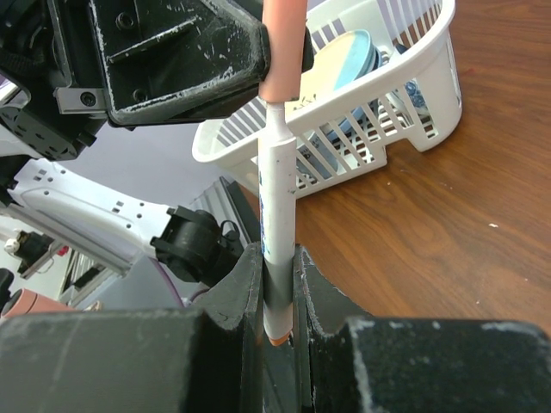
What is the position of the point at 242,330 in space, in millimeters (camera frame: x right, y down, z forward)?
(-8, 23, 64)

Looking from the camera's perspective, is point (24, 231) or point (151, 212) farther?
point (24, 231)

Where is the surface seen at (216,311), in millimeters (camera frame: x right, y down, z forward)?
(-15, 23, 78)

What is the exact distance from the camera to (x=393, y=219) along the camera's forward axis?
1.438ft

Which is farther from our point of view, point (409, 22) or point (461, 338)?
point (409, 22)

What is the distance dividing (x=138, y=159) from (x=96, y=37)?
1.977 feet

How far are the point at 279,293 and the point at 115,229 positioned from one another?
14.68 inches

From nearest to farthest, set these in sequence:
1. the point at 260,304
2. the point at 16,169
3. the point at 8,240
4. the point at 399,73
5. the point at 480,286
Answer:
the point at 260,304 < the point at 480,286 < the point at 399,73 < the point at 16,169 < the point at 8,240

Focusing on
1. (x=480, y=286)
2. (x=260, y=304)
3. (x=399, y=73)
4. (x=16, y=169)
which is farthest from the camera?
(x=16, y=169)

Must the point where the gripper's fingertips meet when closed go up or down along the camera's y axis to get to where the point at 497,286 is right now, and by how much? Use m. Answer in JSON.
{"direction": "down", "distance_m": 0.055}

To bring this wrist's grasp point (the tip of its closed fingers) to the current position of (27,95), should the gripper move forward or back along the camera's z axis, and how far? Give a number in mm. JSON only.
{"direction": "forward", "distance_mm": 77}

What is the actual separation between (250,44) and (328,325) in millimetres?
75

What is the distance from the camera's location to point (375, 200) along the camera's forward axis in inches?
18.70

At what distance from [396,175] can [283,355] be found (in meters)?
0.287

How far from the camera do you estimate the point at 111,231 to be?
1.442ft

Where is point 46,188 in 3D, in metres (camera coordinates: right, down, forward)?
(-0.296, -0.029, 0.420)

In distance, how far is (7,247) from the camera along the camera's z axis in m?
1.230

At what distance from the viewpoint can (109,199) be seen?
0.439m

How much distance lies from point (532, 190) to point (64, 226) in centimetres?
74.7

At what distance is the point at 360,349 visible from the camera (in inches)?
1.40

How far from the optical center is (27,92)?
0.224m

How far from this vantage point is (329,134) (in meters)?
0.456

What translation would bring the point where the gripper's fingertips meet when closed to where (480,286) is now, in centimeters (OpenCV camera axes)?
(19.7, 5.6, 18.2)

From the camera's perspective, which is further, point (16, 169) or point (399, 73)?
point (16, 169)

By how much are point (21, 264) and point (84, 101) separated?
1.495 m

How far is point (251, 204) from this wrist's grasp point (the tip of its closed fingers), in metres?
0.509

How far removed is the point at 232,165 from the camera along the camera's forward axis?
1.618ft
